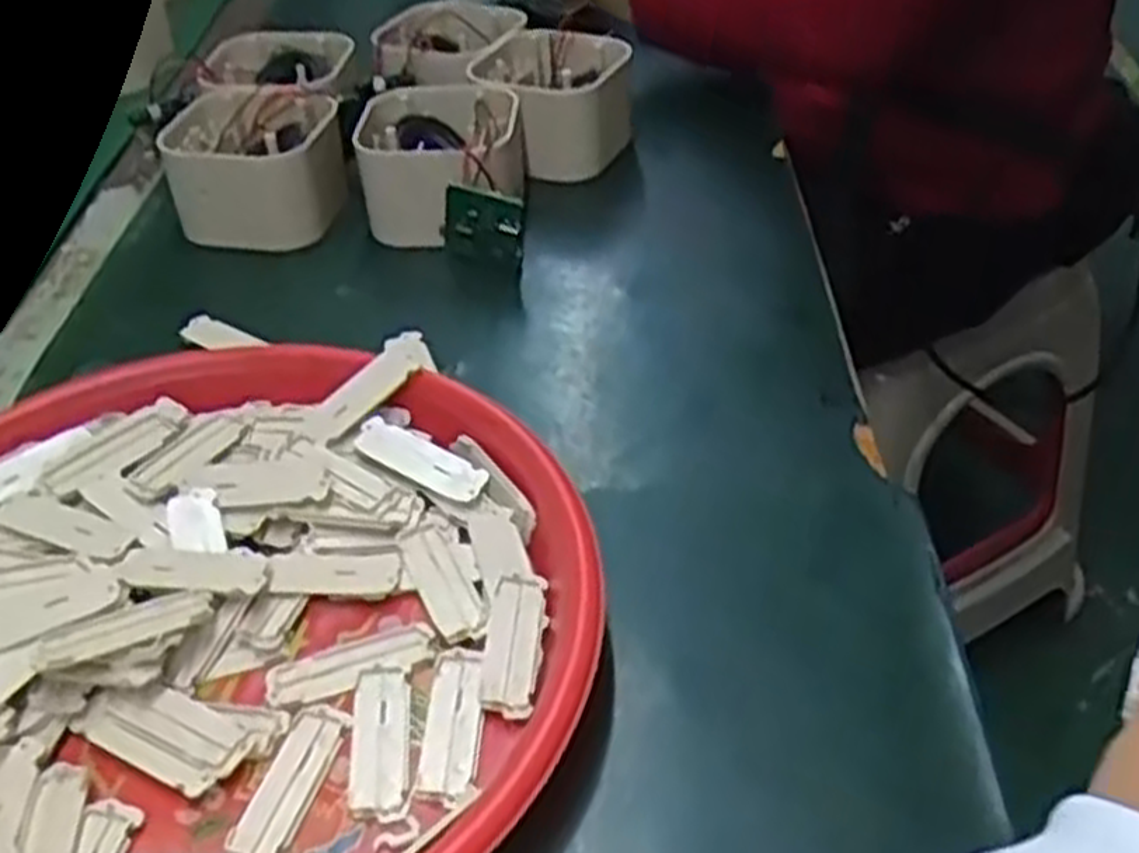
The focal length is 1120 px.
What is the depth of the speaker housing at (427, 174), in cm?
64.5
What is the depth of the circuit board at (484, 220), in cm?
60.1
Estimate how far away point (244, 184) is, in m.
0.626
